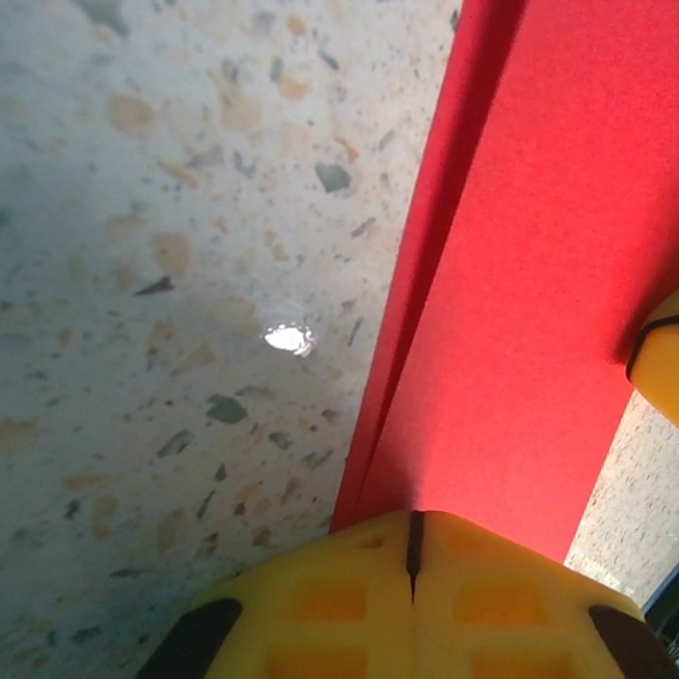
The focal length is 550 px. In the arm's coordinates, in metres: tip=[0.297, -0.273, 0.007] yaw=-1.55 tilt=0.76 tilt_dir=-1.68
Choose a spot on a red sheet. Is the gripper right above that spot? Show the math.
Red sheet: at (596, 119)
Where the gripper would land: (404, 533)
Error right in the picture ≈ 0.039 m
Error up in the picture ≈ 0.062 m
Picture right, in the arm's axes = (cos(yaw), sin(yaw)) = (cos(-1.55), sin(-1.55)) = (0.021, -1.000)
Picture up, in the arm's axes = (-sin(yaw), cos(yaw)) = (1.000, 0.021)
Move = error right * picture right + error up * picture up = 0.039 * (0.021, -1.000) + 0.062 * (1.000, 0.021) = (0.063, -0.038) m
Goal = tip + move = (0.297, -0.273) + (0.063, -0.038) = (0.360, -0.311) m
Length of the move = sqrt(0.063^2 + (-0.038)^2) = 0.074 m
Lined up (within 0.02 m)? 0.074 >= 0.02, so no
